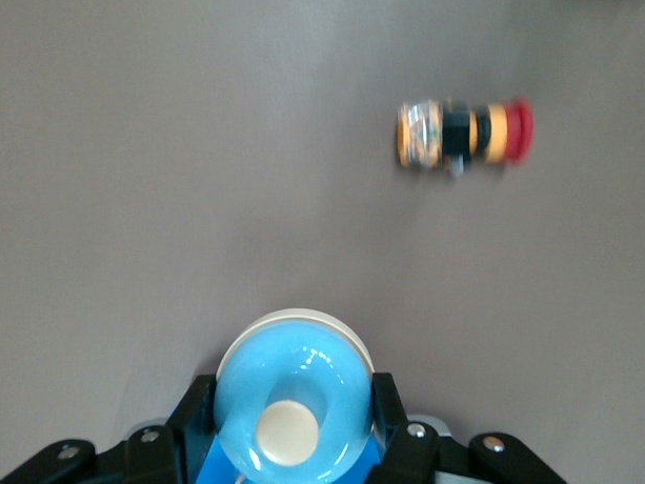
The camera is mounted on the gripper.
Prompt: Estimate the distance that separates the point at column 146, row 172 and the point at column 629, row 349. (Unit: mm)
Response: 374

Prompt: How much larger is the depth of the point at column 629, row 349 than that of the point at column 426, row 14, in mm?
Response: 47

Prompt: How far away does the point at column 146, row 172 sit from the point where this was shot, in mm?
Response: 273

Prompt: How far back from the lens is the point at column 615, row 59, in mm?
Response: 266

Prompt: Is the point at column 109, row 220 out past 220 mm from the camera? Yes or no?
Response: Yes

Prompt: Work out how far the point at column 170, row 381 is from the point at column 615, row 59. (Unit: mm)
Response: 379

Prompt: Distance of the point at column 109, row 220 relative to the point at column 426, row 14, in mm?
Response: 250

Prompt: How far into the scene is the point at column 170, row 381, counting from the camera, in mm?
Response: 301

